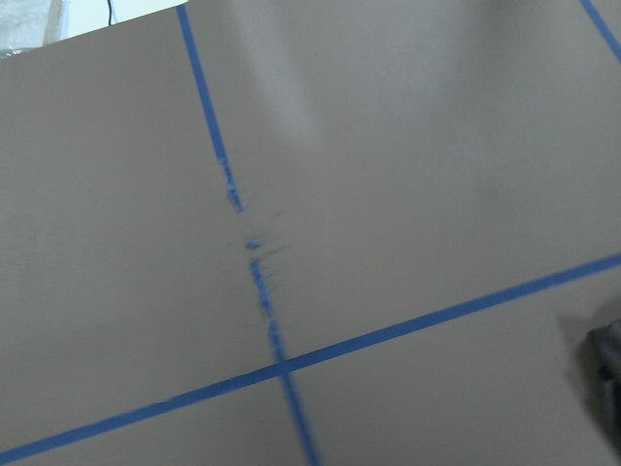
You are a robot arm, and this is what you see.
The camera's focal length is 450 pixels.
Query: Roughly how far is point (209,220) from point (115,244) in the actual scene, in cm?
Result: 9.2 centimetres
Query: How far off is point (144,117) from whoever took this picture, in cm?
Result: 46.5 centimetres
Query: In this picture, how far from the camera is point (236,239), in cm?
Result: 42.0 centimetres
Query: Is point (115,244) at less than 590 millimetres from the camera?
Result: Yep
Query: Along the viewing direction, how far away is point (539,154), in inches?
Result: 16.3 inches
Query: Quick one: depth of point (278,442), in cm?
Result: 37.1 centimetres
